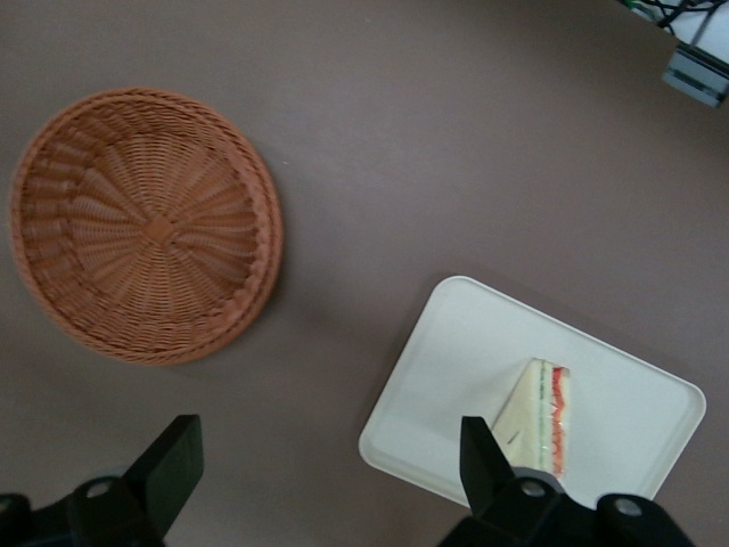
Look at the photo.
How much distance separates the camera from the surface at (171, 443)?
0.126 m

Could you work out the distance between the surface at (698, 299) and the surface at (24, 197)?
0.779 m

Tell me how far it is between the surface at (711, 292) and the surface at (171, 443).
0.626 m

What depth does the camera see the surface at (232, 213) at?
0.504 m

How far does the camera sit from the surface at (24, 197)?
0.467 m

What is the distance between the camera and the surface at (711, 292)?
0.534 m

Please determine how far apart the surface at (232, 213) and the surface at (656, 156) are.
0.495 m

